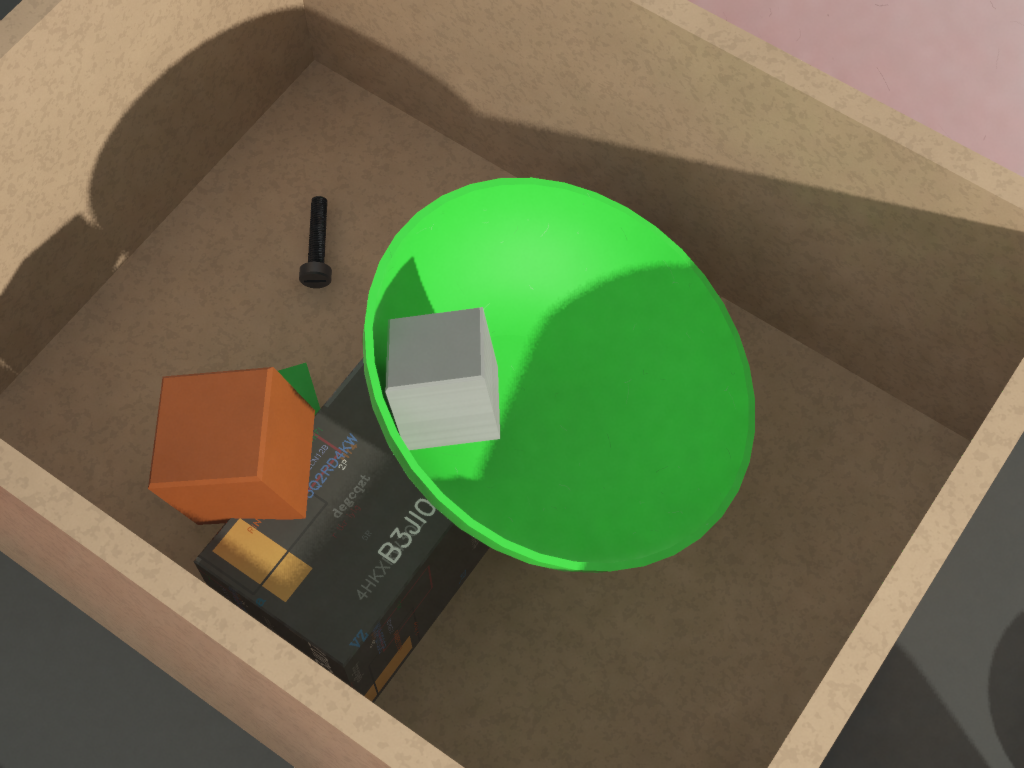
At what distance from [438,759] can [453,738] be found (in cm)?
17.3

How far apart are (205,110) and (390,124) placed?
0.095 metres

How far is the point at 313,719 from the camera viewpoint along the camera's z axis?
19.29 inches

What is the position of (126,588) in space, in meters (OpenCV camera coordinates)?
(-0.129, 0.068, 0.519)

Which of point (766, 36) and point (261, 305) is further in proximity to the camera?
point (766, 36)

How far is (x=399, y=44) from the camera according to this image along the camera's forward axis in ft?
2.396

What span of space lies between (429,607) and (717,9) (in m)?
0.925

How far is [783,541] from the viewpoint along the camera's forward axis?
676 millimetres

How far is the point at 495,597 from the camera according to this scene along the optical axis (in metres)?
0.666

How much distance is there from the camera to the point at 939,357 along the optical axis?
2.165ft

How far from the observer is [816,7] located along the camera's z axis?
4.242ft

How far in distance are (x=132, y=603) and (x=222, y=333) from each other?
0.209m

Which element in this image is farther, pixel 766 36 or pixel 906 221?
pixel 766 36

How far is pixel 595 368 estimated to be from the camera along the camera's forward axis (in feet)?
2.065

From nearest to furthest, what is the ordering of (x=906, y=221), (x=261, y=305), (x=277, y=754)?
(x=906, y=221)
(x=277, y=754)
(x=261, y=305)

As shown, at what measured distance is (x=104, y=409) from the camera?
70.7 centimetres

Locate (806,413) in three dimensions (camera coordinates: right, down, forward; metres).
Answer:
(0.133, 0.013, 0.704)
